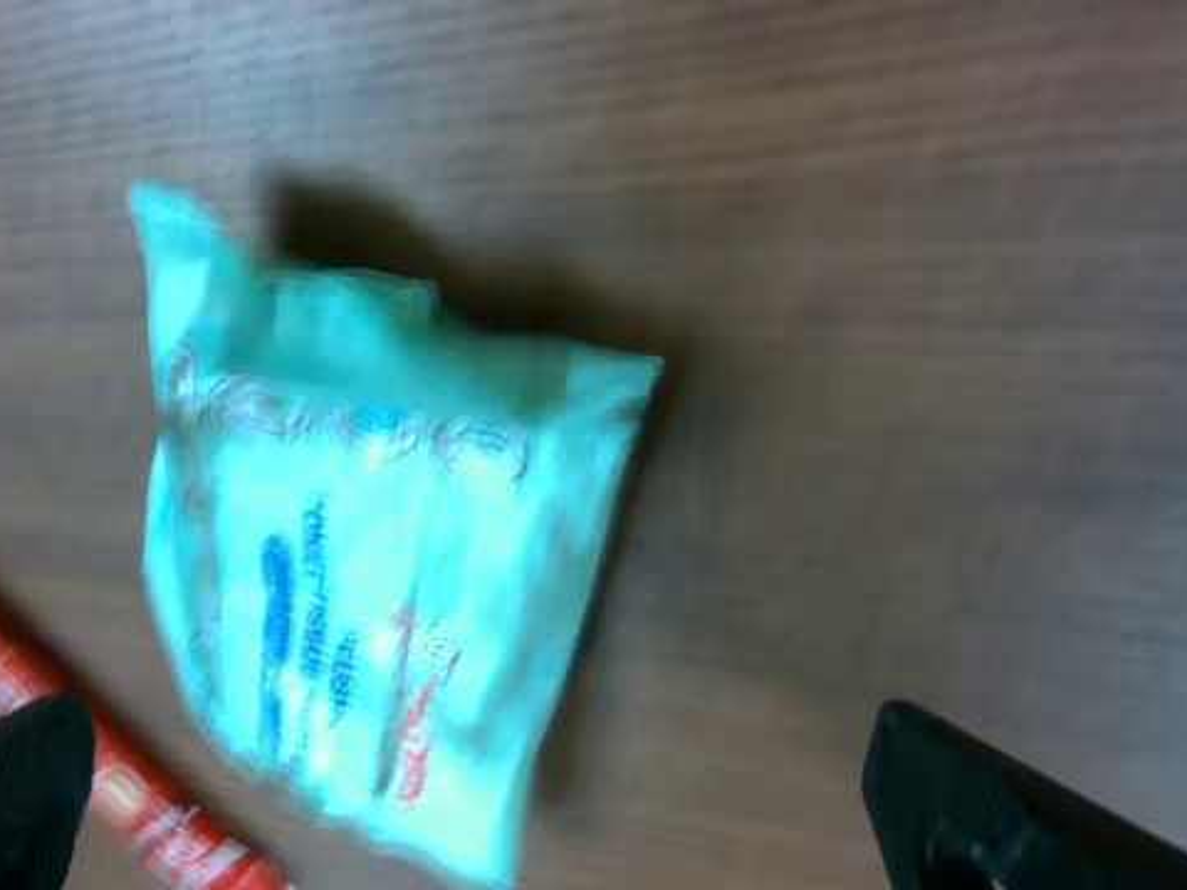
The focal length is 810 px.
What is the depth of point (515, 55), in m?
0.114
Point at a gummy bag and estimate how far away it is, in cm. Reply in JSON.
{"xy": [391, 458], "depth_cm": 10.7}
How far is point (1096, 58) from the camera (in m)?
0.091
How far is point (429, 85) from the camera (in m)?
0.120
